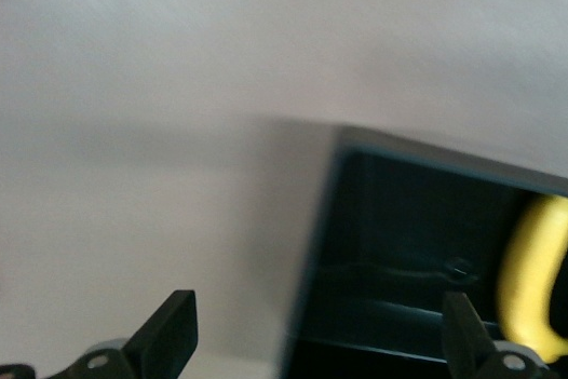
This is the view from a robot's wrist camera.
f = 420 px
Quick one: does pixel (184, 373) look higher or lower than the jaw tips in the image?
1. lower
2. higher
1

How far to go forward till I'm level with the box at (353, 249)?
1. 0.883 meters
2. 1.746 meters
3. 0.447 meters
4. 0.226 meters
4

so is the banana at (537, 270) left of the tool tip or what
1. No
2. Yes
1

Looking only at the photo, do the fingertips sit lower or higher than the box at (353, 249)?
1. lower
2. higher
1

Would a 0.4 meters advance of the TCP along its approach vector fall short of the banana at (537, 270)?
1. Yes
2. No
2

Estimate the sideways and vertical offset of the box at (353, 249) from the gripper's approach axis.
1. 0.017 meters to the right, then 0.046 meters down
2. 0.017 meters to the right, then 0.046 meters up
1

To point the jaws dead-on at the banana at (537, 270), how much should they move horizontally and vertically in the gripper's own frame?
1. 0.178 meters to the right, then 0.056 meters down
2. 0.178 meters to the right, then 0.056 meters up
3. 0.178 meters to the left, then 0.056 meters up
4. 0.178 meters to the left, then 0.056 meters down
1

